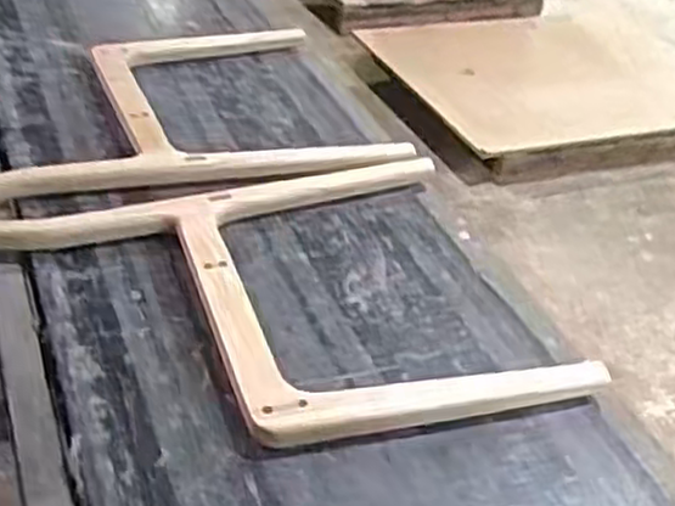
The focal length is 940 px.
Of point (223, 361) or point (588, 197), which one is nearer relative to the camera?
point (223, 361)

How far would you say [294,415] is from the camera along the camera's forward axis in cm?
99.6

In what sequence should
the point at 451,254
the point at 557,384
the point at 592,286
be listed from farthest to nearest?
the point at 592,286, the point at 451,254, the point at 557,384

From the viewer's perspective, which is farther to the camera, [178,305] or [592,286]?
[592,286]

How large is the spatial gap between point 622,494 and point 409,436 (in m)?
0.230

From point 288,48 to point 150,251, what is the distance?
0.599 m

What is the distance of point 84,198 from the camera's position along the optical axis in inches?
49.93

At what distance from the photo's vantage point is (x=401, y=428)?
103.2 cm

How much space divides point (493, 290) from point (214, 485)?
19.59 inches

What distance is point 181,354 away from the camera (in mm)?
1076

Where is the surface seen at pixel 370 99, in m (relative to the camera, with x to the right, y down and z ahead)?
(0.100, -0.471, 2.892)

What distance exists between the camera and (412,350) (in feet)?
3.779

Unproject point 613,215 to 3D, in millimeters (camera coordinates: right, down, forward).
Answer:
(825, -111, 2841)

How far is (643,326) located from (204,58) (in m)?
1.364

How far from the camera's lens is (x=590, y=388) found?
1.101m

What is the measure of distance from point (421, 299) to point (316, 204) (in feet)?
0.724

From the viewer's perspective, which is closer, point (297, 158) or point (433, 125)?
point (297, 158)

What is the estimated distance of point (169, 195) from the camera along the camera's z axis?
4.330 feet

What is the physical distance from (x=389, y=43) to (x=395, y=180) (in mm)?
1514

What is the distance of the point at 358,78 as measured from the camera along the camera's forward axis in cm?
288.6

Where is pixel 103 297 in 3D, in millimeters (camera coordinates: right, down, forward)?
(-285, 54, 1143)

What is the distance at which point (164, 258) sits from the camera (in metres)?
1.200

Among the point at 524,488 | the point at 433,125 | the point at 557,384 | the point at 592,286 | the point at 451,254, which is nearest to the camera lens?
the point at 524,488
